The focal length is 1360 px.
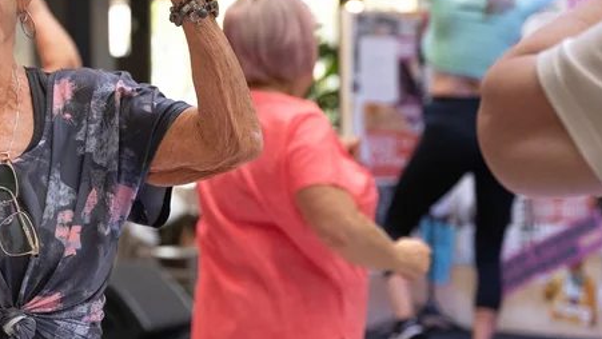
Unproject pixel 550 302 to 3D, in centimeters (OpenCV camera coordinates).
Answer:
(117, 63, 648)

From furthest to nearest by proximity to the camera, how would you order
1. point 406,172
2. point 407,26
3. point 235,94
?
point 407,26 → point 406,172 → point 235,94

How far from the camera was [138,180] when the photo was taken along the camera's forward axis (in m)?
1.76

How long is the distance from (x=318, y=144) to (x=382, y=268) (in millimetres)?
281

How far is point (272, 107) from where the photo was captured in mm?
2824

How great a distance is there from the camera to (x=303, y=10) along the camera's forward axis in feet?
9.40

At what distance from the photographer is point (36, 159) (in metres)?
1.69

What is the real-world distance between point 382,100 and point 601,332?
172cm

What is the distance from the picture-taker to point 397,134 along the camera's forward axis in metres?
7.21

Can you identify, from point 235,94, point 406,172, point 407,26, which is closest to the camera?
point 235,94

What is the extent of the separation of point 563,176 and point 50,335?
721 millimetres

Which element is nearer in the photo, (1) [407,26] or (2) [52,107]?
(2) [52,107]

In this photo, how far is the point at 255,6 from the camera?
9.42 ft

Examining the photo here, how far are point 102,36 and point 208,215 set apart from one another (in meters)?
3.96

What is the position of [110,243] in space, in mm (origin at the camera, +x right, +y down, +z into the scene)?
(-246, 96, 1736)

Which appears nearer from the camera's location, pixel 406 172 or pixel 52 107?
pixel 52 107

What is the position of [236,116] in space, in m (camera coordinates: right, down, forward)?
(-0.08, -0.07, 1.68)

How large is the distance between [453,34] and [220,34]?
333cm

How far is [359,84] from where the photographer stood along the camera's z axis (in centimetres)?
719

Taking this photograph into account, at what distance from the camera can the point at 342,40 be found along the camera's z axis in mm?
7250

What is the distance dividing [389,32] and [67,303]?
563 cm

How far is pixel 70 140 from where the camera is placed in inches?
67.9
